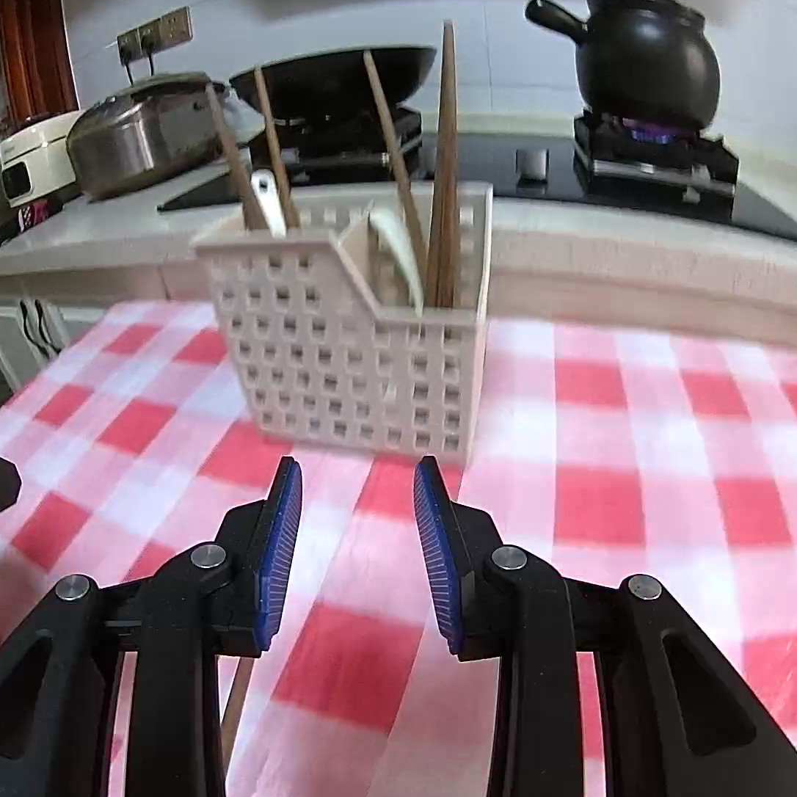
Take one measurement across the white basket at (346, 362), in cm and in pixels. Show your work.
True span ≈ 15.6 cm
Opposite edges: (335, 449), (342, 198)
Apparent span = √((342 − 335)² + (449 − 198)²) = 251 px
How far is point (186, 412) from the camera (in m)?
0.341
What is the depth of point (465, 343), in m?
0.207
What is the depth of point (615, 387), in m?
0.299
